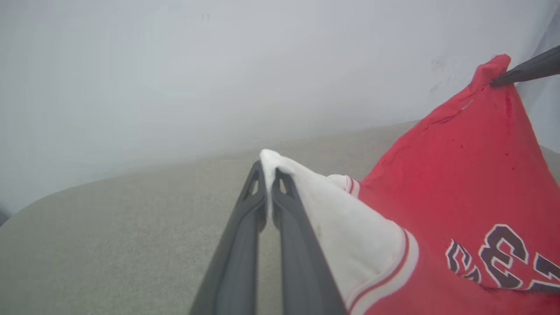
From where this photo was taken, how far away is the spot at pixel (72, 79)? 0.452 meters
Check: the spot at pixel (501, 72) nearer than 0.2 meters to camera? Return a boolean. false
Need depth of the spot at pixel (488, 19) from the camera. 0.659 meters
How far back from the lens is the spot at pixel (425, 61)? 0.675 meters
What distance separates the spot at pixel (310, 19) from the spot at pixel (239, 36)? 0.181 meters
What's the depth to the spot at pixel (152, 267)? 0.246 meters
Can you tell how far the spot at pixel (310, 19) is from the camera? 0.520 meters
